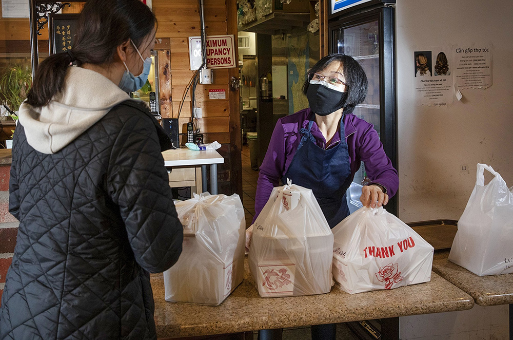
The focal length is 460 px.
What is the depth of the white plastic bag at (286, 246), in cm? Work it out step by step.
Opposite edges: (289, 181), (289, 296)
Physical span across the line of sight ≈ 36.1 cm
Apparent span = 296 − 181 = 115 px
Depth = focal length × physical span / apparent span = 460 × 36.1 / 115 = 144.4 cm
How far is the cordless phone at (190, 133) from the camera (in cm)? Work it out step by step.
Opposite edges: (190, 122), (190, 142)
Physical span across the line of sight ≈ 23.2 cm
Apparent span = 142 − 122 = 20 px
Depth = focal length × physical span / apparent span = 460 × 23.2 / 20 = 533.6 cm
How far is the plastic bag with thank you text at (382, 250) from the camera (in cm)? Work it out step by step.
Opposite edges: (333, 250), (433, 250)
Physical span across the line of sight ≈ 33.0 cm
Apparent span = 433 − 333 = 100 px
Depth = focal length × physical span / apparent span = 460 × 33.0 / 100 = 151.8 cm
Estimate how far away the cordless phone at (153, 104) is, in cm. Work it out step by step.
Opposite edges: (151, 91), (154, 114)
Physical span across the line of sight ≈ 25.6 cm
Apparent span = √((154 − 151)² + (114 − 91)²) = 23 px
Depth = focal length × physical span / apparent span = 460 × 25.6 / 23 = 512.0 cm
